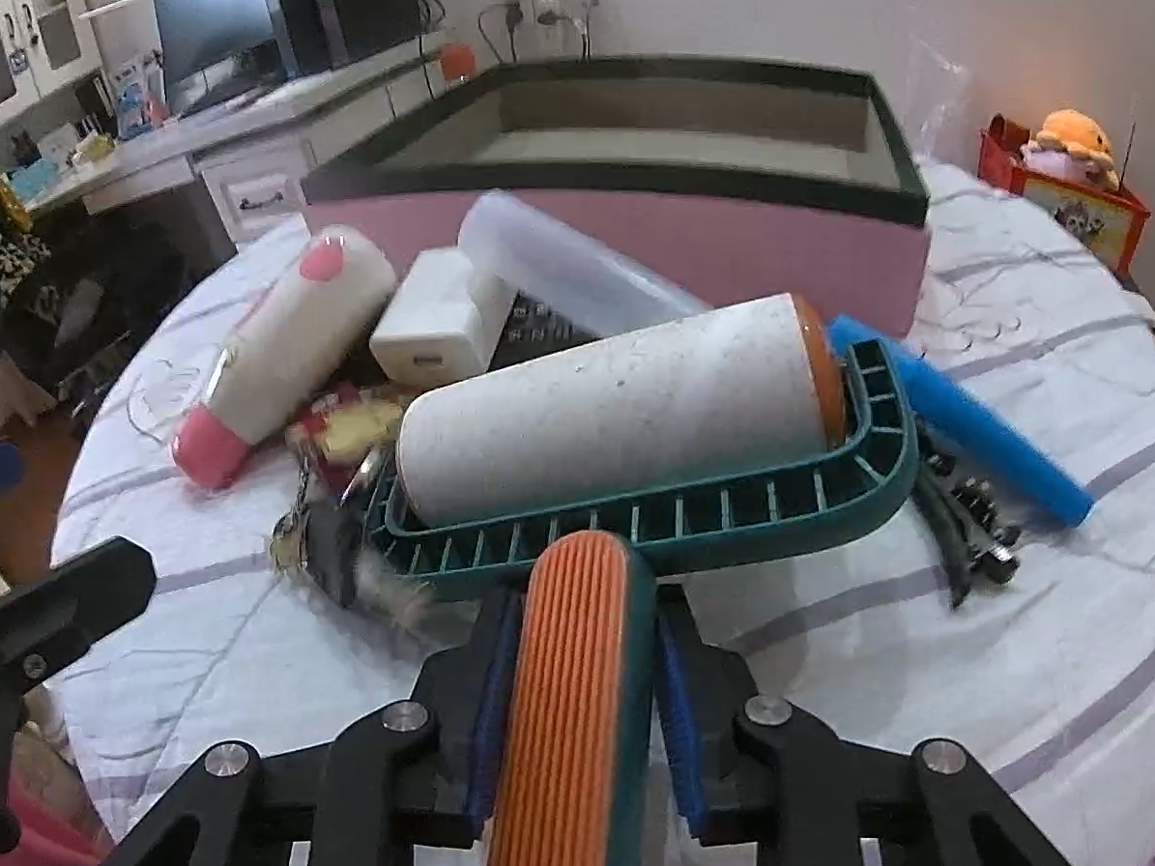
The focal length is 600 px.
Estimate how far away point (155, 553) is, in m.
0.170
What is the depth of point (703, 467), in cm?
11.2
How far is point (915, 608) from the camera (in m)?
0.129
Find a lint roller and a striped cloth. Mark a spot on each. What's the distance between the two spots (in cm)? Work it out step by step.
Lint roller: pixel (722, 391), depth: about 10.7 cm
Striped cloth: pixel (1050, 334), depth: about 19.3 cm
Difference across the image: about 18.0 cm
Depth difference = 19.3 - 10.7 = 8.6 cm
Total distance = sqrt(difference across the image^2 + depth difference^2) = sqrt(18.0^2 + 8.6^2) = 19.9 cm
